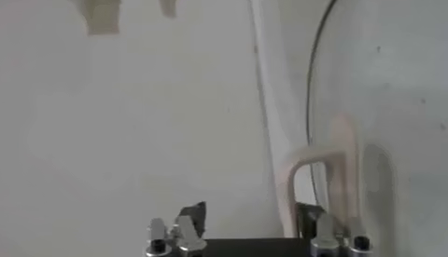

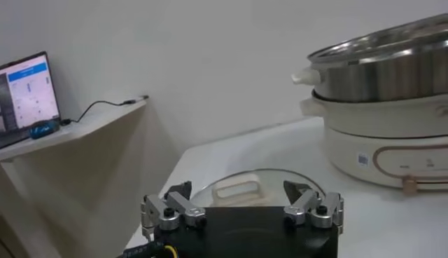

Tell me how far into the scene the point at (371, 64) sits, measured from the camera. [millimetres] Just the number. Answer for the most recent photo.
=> 301
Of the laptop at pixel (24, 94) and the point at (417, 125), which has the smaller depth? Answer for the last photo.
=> point at (417, 125)
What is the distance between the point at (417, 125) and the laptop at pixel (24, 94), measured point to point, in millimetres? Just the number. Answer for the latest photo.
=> 1071
